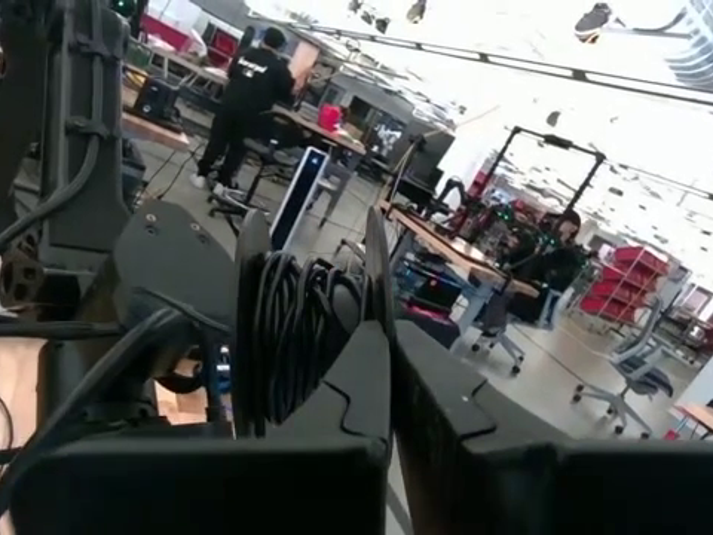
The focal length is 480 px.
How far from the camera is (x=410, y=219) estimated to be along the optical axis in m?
3.607

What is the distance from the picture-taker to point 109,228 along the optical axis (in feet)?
0.958

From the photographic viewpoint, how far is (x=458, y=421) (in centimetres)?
6.3

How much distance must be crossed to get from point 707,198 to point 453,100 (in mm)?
2498

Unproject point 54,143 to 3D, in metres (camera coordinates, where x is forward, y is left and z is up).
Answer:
(0.295, 0.192, 0.079)

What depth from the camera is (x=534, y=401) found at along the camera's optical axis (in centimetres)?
343.8

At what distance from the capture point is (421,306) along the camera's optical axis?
307.8cm

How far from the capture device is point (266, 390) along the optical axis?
0.122 m

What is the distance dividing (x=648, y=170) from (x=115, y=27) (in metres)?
5.188

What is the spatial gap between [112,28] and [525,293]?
335.4 cm

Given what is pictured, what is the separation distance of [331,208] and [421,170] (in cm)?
136.0

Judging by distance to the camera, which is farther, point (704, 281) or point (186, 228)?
point (704, 281)

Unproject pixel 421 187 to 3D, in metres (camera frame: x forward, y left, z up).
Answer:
(3.840, -0.511, 0.635)

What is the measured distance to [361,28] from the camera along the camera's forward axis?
16.416 feet

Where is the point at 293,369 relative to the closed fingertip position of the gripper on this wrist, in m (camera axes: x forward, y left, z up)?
(0.013, 0.023, -0.008)

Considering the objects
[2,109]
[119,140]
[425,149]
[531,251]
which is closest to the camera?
[119,140]

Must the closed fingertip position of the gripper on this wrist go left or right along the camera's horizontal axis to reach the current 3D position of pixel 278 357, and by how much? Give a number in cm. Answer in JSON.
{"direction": "left", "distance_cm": 2.6}

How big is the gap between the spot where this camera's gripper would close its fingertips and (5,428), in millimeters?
492

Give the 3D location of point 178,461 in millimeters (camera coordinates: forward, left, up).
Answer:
(33, 13, -14)

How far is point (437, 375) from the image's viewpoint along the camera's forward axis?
0.077 metres

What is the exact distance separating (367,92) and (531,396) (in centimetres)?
326.9

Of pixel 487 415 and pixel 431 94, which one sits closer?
pixel 487 415

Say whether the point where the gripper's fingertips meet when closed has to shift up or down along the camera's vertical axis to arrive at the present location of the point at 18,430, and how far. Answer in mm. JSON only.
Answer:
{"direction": "down", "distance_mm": 138}

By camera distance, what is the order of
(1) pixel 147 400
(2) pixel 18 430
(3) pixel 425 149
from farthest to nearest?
(3) pixel 425 149 → (2) pixel 18 430 → (1) pixel 147 400

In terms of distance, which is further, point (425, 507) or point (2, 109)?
point (2, 109)

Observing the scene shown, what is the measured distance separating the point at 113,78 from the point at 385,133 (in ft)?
15.486

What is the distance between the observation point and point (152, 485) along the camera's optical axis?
0.109 ft
